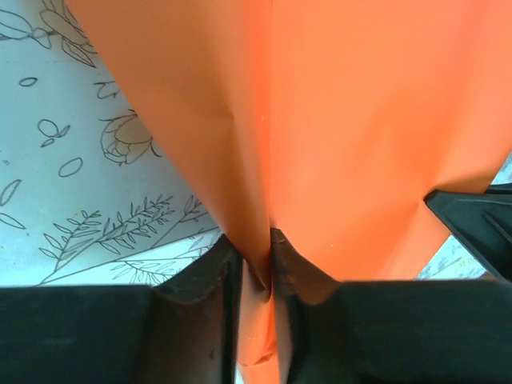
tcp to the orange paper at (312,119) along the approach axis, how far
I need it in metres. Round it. 0.04 m.
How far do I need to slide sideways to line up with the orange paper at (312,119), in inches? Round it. 1 in to the right.
